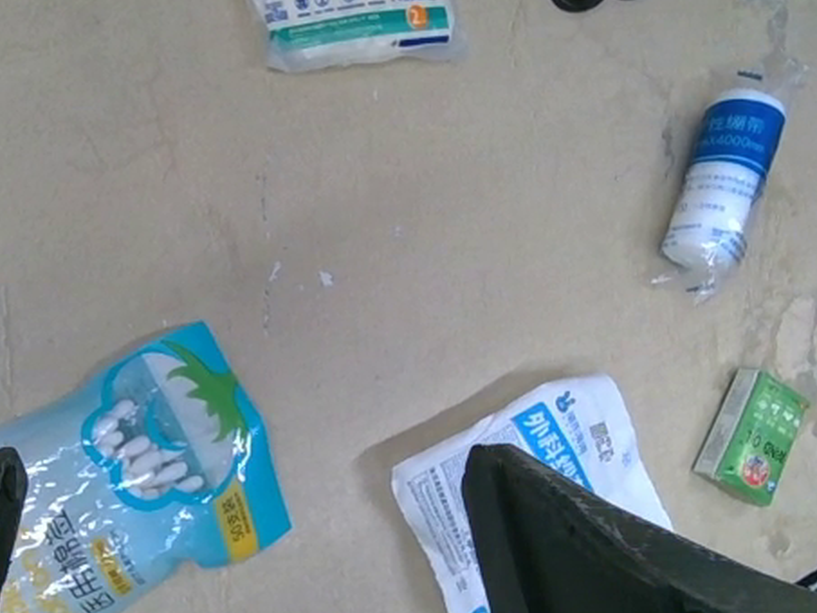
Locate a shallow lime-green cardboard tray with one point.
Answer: Not found
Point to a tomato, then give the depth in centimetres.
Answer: Not found
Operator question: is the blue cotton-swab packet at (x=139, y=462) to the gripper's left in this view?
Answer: Yes
